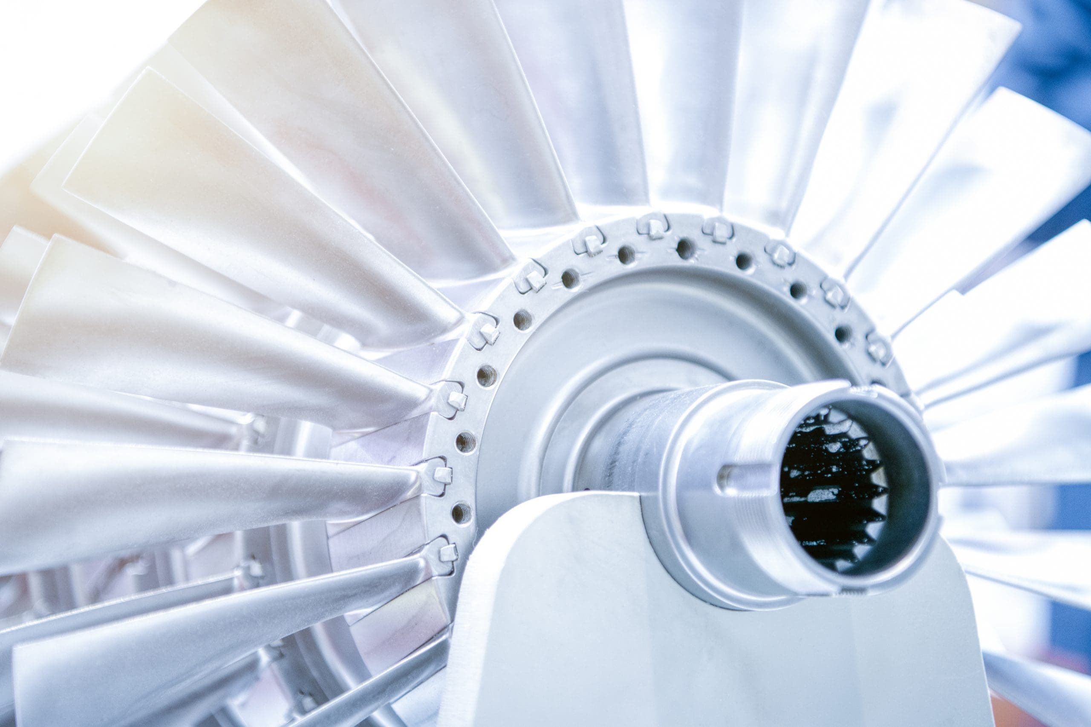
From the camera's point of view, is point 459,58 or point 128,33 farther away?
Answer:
Point 459,58.
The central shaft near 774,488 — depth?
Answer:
53.4 centimeters.
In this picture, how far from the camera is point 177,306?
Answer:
58.6 centimeters.
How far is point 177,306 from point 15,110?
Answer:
10.4 centimeters.
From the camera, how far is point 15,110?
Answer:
53.0 centimeters.
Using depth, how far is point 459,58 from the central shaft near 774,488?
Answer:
27.0 centimeters.
